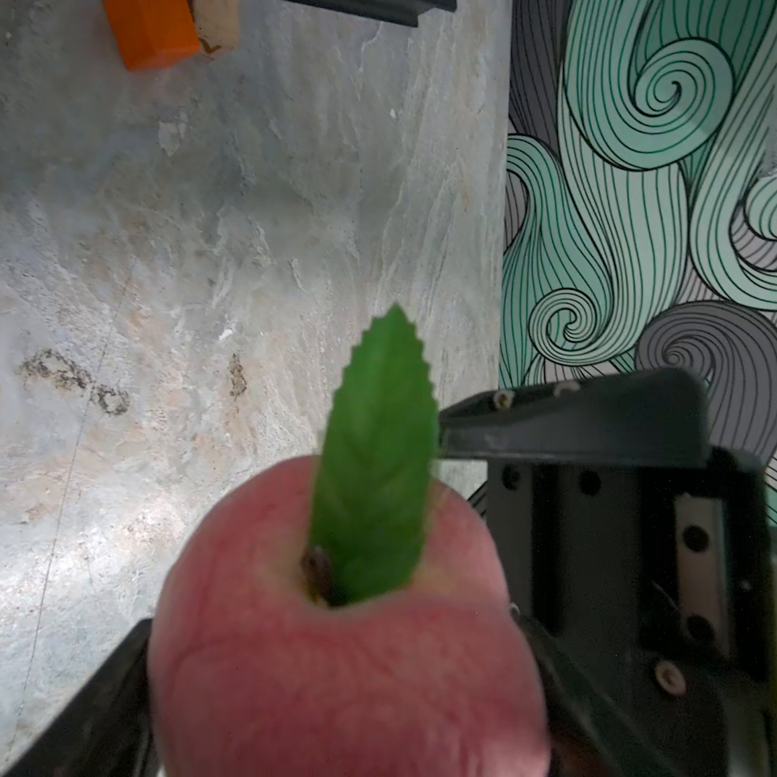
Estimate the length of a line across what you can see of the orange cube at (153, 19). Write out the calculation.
Actual size ≈ 3.9 cm
Endpoints: (114, 32), (188, 8)
Apparent size = √((188 − 114)² + (32 − 8)²) = 78 px
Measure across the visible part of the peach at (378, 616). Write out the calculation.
Actual size ≈ 5.5 cm
Endpoints: (155, 616), (510, 616)
Apparent size = 510 − 155 = 355 px
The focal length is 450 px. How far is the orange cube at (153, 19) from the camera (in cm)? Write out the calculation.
Distance from the camera = focal length × actual size ÷ apparent size = 450 × 3.9 ÷ 78 = 22.5 cm
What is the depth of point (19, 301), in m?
0.210
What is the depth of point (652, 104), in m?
0.592
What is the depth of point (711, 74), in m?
0.553
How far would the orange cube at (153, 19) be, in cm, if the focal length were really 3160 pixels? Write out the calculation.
Distance from the camera = focal length × actual size ÷ apparent size = 3160 × 3.9 ÷ 78 = 158.0 cm
